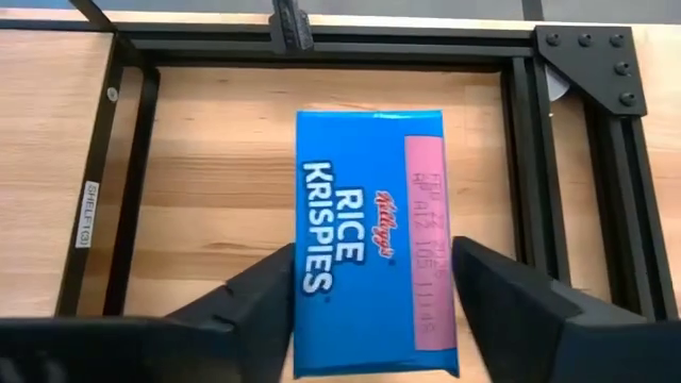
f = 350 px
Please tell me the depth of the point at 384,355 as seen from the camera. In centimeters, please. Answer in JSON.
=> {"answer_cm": 8.6}
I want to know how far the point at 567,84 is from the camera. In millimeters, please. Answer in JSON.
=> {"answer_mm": 223}
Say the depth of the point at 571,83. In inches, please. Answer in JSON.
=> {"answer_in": 8.7}
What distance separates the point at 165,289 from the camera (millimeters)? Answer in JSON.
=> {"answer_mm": 212}
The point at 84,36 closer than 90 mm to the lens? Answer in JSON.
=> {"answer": false}
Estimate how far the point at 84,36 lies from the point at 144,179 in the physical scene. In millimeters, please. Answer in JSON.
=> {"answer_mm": 90}
